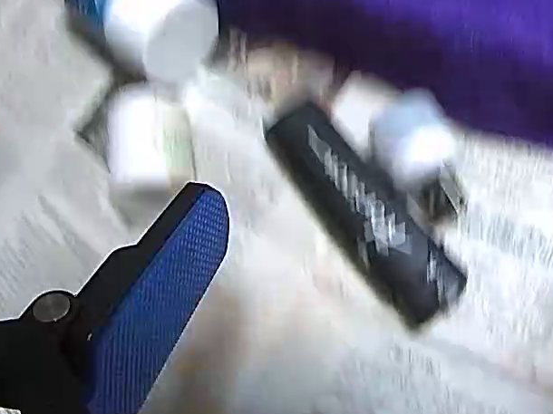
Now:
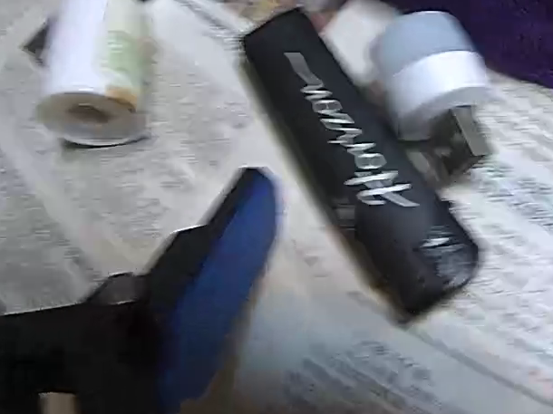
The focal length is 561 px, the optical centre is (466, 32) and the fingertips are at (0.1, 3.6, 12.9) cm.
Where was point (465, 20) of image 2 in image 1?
[440, 94]
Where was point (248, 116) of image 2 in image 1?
[279, 184]
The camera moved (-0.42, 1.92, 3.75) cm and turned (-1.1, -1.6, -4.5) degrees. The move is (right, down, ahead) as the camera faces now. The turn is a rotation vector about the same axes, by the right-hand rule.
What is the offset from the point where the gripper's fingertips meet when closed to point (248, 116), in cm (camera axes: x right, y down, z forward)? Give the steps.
Match in image 1: (279, 184)
Lens distortion: too large to triangulate
Depth by eye ≈ 13.0 cm
Right of the camera ≈ -5.4 cm
Down from the camera ≈ 2.1 cm
From the fingertips = (right, down, depth) − fingertips = (-5.4, 2.1, 13.0) − (0.1, 3.6, 12.9) = (-5.5, -1.5, 0.1) cm
Would the fingertips close on that exact spot? no
